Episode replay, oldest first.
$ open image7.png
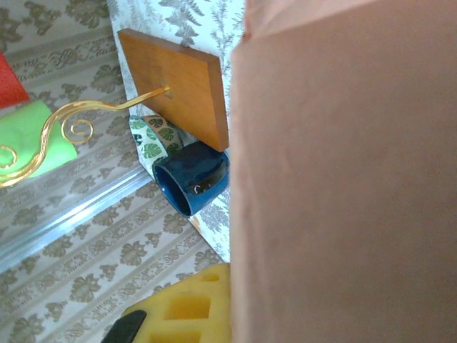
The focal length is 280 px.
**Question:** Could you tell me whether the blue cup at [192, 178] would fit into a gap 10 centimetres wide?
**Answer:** Yes

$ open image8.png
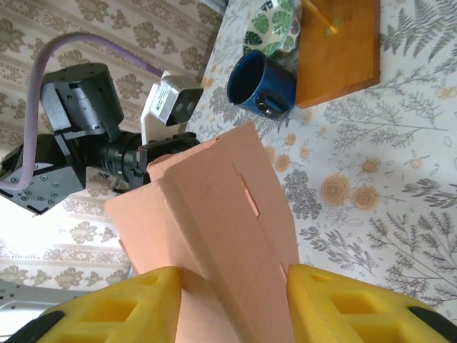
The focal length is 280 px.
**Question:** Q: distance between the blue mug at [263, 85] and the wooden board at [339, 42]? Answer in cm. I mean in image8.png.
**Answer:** The distance is about 11.9 centimetres.

